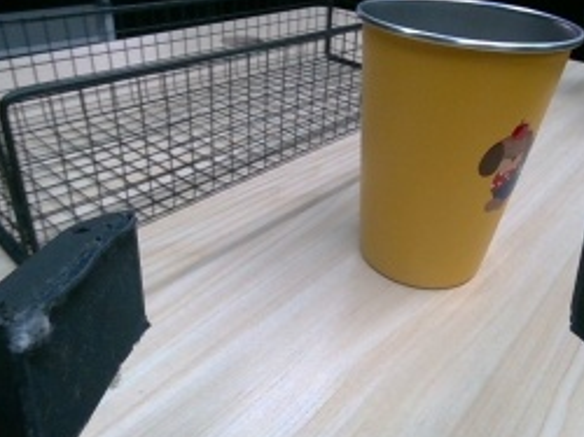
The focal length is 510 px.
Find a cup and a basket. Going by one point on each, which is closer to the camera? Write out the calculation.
Cup: pixel (454, 141), depth ≈ 18.2 cm
Basket: pixel (108, 106), depth ≈ 38.9 cm
Depths: 18.2 < 38.9
Closer to the camera: cup
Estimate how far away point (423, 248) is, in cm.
21.3
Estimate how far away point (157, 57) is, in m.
0.512
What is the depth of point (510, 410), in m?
0.176
